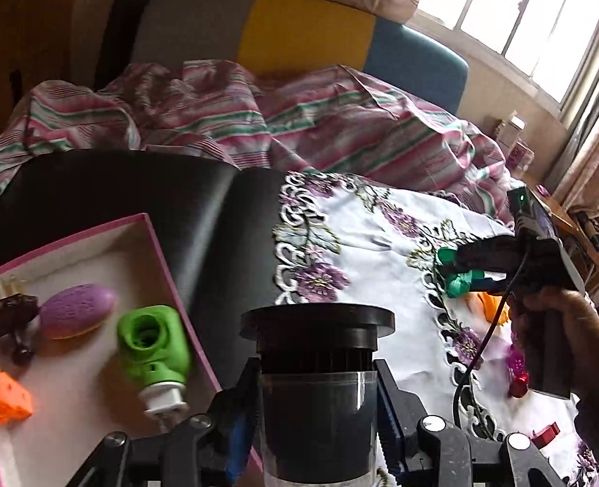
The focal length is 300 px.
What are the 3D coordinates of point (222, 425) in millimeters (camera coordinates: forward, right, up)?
(70, -23, -50)

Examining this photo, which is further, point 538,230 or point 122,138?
point 122,138

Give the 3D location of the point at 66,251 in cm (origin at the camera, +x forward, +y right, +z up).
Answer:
(22.9, -23.2, 0.2)

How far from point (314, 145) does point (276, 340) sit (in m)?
0.60

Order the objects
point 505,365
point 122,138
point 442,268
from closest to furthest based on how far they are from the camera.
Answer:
1. point 505,365
2. point 442,268
3. point 122,138

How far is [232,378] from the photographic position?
0.20 m

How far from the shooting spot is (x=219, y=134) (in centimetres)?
55.4

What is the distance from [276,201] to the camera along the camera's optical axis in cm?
38.6

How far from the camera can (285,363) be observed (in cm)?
8.4

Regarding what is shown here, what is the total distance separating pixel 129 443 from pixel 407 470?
0.248 feet

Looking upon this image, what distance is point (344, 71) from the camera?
710 millimetres

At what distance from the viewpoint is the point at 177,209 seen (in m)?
0.34

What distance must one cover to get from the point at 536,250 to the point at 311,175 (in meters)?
0.34

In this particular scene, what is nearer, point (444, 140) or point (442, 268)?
point (442, 268)

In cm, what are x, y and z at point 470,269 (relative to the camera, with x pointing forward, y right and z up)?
(29.8, 19.4, -2.4)

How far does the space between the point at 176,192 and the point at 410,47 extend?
35.15 inches

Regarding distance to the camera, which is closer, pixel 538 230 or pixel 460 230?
pixel 538 230

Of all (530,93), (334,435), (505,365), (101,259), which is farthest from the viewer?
(530,93)

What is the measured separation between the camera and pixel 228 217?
1.135ft

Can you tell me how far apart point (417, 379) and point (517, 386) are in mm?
142

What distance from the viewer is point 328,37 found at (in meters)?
0.76

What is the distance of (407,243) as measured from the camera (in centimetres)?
39.3

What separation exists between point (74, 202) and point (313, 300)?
34.1 cm
